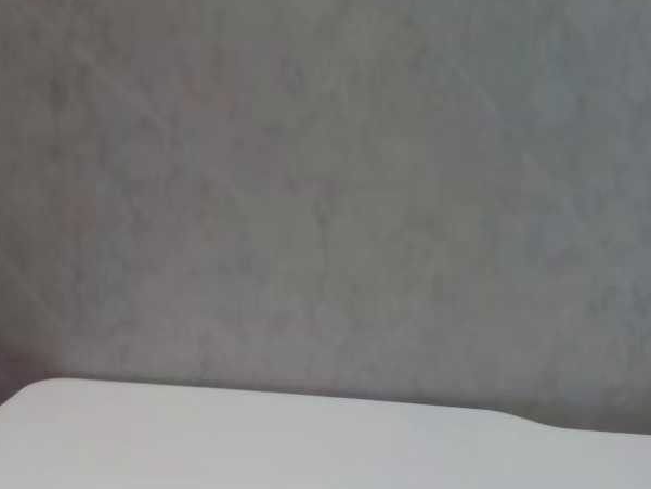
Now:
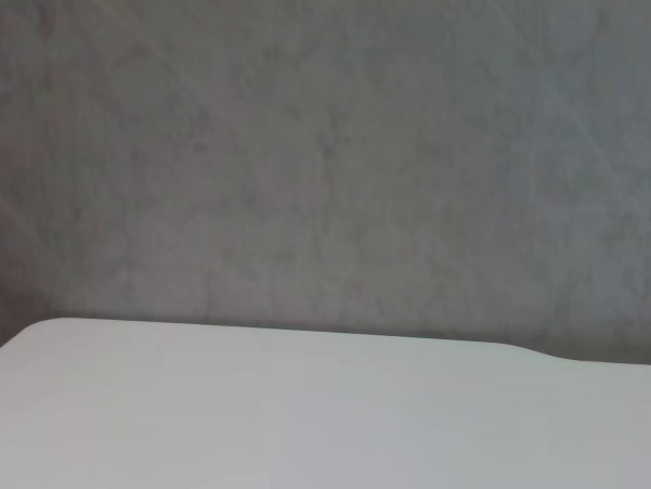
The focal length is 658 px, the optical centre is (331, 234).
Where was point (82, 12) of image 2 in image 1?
[93, 87]
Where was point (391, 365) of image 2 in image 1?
[381, 432]
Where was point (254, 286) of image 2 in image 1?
[247, 350]
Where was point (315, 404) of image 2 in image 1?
[304, 471]
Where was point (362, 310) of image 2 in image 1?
[353, 375]
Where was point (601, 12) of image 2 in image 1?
[581, 95]
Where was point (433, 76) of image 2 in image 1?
[423, 151]
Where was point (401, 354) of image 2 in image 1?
[391, 420]
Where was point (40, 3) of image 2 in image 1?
[53, 78]
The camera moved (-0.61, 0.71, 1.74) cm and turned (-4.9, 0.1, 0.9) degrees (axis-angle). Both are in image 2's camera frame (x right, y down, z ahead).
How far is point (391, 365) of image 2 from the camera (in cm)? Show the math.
Match in image 1: (381, 432)
Lens distortion: small
Without the rotation = (381, 432) rotated by (4.9, -0.1, -0.9) degrees = (381, 371)
Disparity in x = 381 - 391 = -10 px
Pixels from centre = 381 - 331 = 50 px
Depth = (focal length × move right - pixels from centre × move ahead) / disparity = (658 × (-0.61) - 50 × 1.74) / (-10) = (-401.38 - 87) / (-10) = -488.38 / (-10) = 48.8 cm
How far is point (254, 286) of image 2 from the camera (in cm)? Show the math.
Match in image 1: (247, 350)
Lens distortion: small
Without the rotation = (247, 350) rotated by (4.9, -0.1, -0.9) degrees = (248, 294)
Disparity in y = 294 - 286 = 8 px, too small to triangulate
Depth by eye ≈ 54.3 cm
